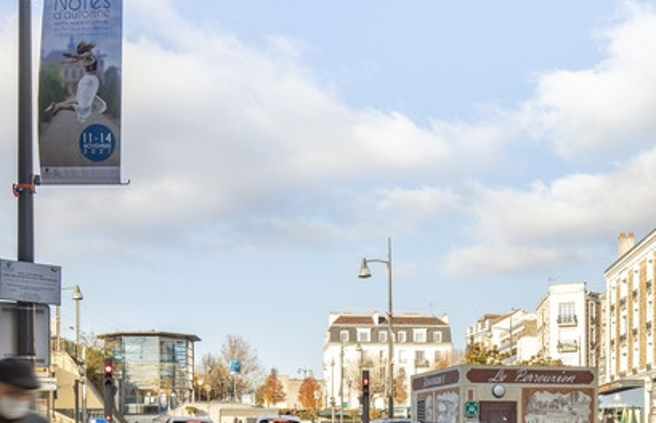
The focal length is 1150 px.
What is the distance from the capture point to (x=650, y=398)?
229 ft

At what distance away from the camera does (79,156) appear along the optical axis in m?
10.6

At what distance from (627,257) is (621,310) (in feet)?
13.4

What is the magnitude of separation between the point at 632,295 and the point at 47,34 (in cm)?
7015

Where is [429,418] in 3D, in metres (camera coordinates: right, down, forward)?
(3.16, 6.50, 35.74)

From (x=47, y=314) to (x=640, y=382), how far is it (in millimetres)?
66641

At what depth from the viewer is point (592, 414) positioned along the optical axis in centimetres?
3266

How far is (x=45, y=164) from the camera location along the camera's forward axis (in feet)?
34.7

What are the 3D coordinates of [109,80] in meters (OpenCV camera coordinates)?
(-2.01, -1.20, 10.58)

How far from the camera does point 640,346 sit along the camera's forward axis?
242ft

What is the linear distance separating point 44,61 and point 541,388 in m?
24.7

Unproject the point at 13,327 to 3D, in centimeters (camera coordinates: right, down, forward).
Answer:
(-284, 105, 1024)

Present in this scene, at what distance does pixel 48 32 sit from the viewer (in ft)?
34.9

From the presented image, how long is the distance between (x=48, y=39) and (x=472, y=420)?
2395cm

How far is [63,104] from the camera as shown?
34.5 feet

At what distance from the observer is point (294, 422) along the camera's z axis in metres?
33.0

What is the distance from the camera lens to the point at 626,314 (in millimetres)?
78386
